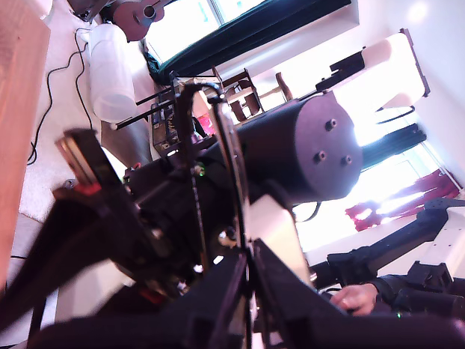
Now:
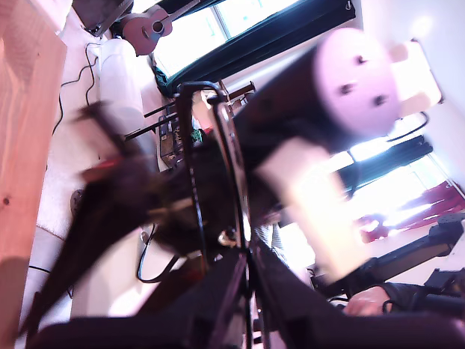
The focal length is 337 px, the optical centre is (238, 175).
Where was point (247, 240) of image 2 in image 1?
moved
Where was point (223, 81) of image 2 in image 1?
[216, 68]
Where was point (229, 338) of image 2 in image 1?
on the gripper
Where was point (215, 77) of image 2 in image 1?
[208, 64]
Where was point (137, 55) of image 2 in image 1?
[129, 40]
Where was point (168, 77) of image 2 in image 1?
[160, 64]
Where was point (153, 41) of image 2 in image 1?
[145, 26]
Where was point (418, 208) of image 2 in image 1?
[410, 196]
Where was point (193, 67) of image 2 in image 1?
[186, 53]
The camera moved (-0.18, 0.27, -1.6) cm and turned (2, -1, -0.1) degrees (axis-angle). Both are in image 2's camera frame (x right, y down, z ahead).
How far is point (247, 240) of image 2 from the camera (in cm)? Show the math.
Match in image 1: it moved, so can't triangulate
Estimated depth ~ 12.5 cm
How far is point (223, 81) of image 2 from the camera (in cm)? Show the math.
Match in image 1: (216, 68)
Lens distortion: small
Without the rotation = (216, 68) rotated by (-2, 1, 0.1) degrees = (222, 81)
Shift in x = 222 - 223 = -1 px, too small to triangulate
Estimated depth ~ 396.4 cm
